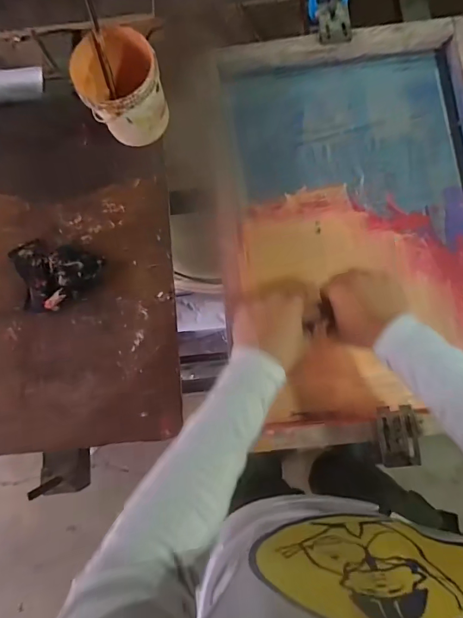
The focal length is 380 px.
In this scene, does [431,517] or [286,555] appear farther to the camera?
[431,517]

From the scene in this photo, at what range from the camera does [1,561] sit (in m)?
1.441

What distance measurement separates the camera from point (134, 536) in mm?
356

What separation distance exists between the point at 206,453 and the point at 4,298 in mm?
455

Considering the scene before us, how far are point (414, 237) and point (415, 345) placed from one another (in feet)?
0.858

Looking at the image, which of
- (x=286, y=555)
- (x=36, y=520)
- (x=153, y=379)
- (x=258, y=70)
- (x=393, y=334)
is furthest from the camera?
(x=36, y=520)

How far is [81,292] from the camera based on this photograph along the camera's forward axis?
24.61 inches

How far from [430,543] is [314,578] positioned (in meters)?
0.133

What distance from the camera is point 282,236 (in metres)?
0.624

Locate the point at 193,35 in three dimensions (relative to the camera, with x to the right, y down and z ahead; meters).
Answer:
(-0.074, -0.538, 0.738)

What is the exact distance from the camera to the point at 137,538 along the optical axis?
0.355m

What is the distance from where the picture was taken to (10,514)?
4.869 ft

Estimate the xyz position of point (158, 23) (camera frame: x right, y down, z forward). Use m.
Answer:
(-0.143, -0.560, 0.735)

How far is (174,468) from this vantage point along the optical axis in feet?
1.307

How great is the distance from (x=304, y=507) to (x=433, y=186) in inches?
21.04

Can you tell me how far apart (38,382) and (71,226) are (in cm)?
26.3

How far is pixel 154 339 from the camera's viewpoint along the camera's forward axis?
24.15 inches

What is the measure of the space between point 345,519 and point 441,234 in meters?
0.445

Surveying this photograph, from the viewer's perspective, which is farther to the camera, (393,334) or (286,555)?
(393,334)

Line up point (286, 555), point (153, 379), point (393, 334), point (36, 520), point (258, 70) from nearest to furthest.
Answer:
point (286, 555) → point (393, 334) → point (153, 379) → point (258, 70) → point (36, 520)

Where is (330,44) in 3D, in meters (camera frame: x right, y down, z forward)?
(0.168, -0.447, 0.630)

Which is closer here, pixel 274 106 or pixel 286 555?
pixel 286 555

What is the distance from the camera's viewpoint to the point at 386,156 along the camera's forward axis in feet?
2.038
